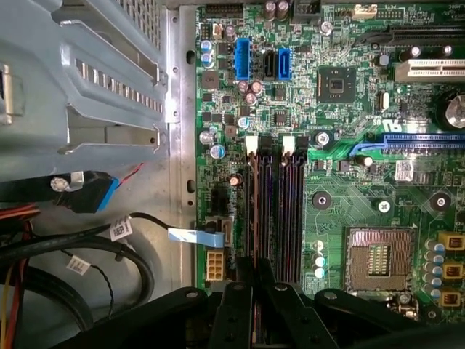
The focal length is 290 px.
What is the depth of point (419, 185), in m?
0.18
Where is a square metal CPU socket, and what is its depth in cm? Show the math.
Location: (378, 258)
Edges: (346, 259), (411, 259)
Apparent span = 411 - 346 = 65 px
Real span: about 4.3 cm
Depth = focal length * real span / apparent span = 290 * 4.3 / 65 = 19.2 cm
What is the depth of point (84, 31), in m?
0.09
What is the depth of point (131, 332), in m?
0.08
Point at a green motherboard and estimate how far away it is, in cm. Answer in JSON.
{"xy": [352, 87], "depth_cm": 17.7}
